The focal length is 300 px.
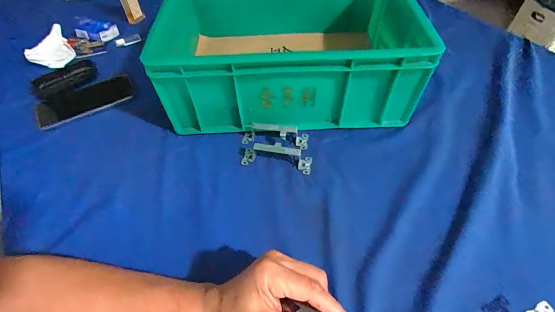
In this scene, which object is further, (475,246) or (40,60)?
(40,60)

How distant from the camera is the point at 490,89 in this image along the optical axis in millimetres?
538

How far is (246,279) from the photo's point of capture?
27.3 centimetres

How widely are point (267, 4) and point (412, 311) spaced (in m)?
0.696

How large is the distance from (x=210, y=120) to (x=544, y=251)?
1.567 ft

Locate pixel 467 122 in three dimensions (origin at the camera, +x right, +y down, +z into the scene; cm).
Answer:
(31.7, -5.6, 49.9)

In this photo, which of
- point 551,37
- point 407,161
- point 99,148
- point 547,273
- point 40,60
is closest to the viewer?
point 547,273

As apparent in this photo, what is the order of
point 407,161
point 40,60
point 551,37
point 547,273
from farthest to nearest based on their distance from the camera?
point 551,37 → point 40,60 → point 407,161 → point 547,273

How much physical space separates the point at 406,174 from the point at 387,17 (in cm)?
32.1

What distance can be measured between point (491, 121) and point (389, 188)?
0.229 meters

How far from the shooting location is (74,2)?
727 mm

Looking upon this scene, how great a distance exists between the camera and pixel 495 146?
1.517 feet

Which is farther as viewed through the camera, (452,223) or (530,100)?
(530,100)

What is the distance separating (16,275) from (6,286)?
10 millimetres

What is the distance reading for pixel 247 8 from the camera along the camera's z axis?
0.745 m

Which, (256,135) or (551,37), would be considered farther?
(551,37)

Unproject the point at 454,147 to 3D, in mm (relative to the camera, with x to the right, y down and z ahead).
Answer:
(275, -13, 464)

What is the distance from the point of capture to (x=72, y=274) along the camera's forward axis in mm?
301

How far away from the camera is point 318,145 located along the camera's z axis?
0.476 metres

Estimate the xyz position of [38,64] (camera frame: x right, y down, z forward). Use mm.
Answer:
(-462, -178, 578)

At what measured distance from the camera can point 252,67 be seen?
38.7 centimetres

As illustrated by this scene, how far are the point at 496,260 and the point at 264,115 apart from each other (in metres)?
0.358

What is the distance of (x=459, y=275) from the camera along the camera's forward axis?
34.4 cm
